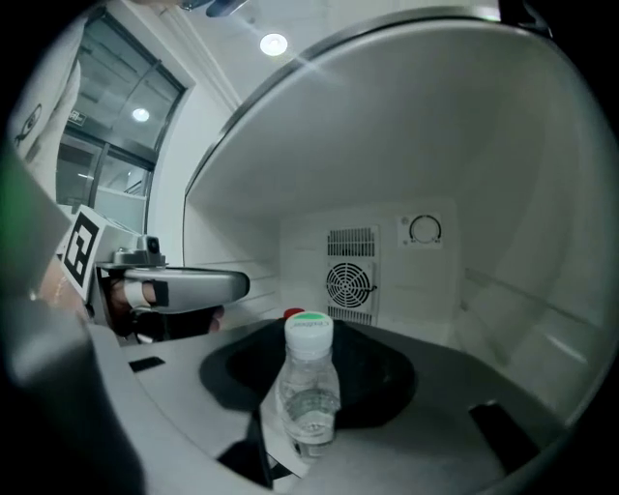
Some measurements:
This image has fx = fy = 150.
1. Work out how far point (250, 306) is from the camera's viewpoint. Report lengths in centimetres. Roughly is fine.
Roughly 28 cm.
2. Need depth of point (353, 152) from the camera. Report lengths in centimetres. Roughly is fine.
Roughly 10 cm.
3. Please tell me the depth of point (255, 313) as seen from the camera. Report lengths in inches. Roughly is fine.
Roughly 11 in.
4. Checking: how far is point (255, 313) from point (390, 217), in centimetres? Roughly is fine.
Roughly 32 cm.
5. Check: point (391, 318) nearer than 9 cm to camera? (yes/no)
No.
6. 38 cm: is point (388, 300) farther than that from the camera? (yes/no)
No.
